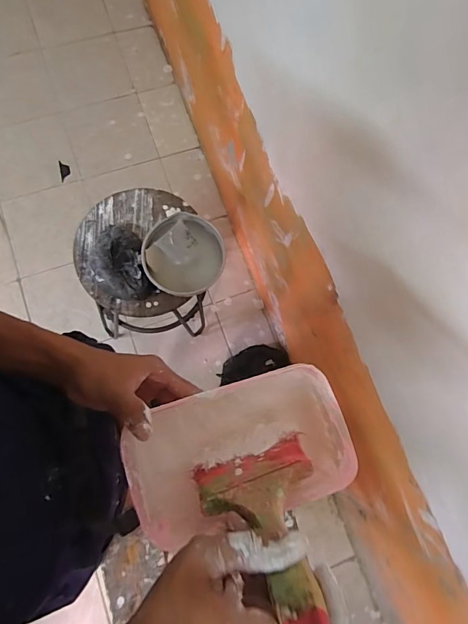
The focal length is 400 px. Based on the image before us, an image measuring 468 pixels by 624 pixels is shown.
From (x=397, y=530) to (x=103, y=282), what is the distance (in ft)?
2.936

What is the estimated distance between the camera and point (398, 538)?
0.981 meters

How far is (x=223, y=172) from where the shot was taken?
1321mm

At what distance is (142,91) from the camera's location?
5.306 feet

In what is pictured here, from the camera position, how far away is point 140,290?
0.907 meters

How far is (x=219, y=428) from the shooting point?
40.5 centimetres

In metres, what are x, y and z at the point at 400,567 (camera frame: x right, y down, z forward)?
(0.410, 0.626, 1.052)

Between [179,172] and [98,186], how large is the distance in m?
0.318

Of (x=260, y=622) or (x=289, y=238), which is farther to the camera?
(x=289, y=238)

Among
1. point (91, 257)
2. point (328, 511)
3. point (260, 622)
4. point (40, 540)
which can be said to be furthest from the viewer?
point (328, 511)

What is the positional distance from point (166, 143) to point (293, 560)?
1573mm

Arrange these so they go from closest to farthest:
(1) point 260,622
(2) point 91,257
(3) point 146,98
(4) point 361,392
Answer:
(1) point 260,622, (4) point 361,392, (2) point 91,257, (3) point 146,98

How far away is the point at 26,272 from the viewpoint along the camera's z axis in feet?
4.483

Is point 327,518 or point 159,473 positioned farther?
point 327,518

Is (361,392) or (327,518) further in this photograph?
(327,518)

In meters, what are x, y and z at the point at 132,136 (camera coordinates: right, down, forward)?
(-0.419, -0.722, 1.543)

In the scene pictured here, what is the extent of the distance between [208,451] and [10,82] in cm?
184.5

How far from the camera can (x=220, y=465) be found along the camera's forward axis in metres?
0.352

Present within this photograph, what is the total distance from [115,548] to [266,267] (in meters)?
0.838

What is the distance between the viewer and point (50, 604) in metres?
0.463

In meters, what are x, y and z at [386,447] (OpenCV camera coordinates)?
(0.305, 0.266, 0.836)

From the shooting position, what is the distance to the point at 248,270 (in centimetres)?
148.6

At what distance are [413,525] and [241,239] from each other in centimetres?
98.3
